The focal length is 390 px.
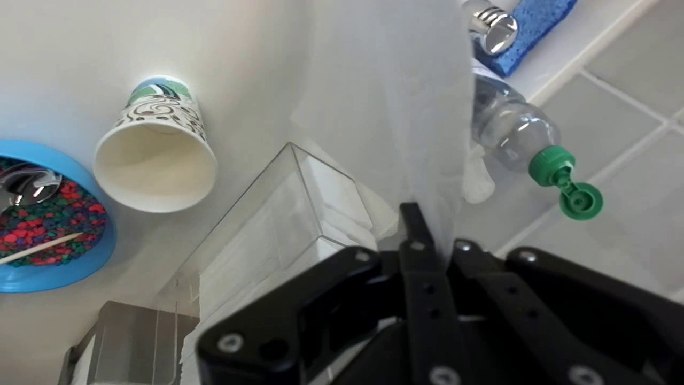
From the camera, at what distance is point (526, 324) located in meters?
0.085

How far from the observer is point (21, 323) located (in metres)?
0.520

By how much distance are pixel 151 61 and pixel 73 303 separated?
364mm

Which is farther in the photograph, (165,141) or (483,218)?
(483,218)

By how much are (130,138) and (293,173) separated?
0.653 ft

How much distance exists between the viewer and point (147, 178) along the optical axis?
0.322m

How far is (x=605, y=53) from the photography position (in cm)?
51.6

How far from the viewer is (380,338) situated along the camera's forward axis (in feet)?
0.296

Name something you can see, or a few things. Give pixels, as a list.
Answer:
- sheet (395, 81)

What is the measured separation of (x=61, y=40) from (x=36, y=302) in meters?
0.356

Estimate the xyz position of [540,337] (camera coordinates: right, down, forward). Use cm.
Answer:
(3.9, 2.9, 7.8)

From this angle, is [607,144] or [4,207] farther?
[607,144]

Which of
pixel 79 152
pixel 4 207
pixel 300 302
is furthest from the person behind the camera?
pixel 79 152

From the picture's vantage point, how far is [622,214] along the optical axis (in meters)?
0.584

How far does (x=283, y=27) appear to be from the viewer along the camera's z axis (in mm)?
376

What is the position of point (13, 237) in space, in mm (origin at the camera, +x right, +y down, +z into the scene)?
(-327, 43, 386)

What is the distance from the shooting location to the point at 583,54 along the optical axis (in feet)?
1.663

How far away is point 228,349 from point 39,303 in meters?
0.572
